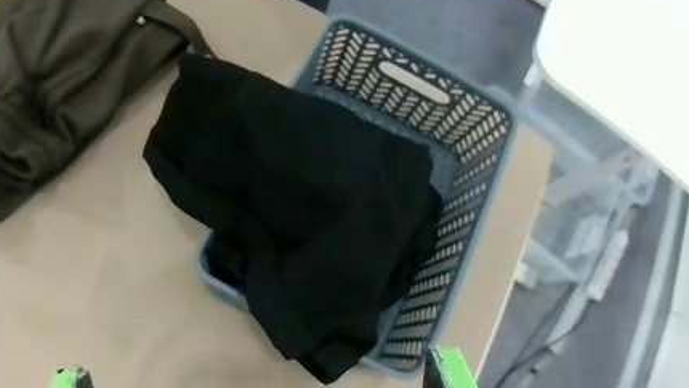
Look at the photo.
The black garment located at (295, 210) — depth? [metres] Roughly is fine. ~0.44 metres
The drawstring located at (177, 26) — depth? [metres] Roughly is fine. ~0.60 metres
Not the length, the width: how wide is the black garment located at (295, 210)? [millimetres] ~179 millimetres
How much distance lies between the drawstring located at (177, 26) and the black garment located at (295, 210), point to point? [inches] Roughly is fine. ~11 inches
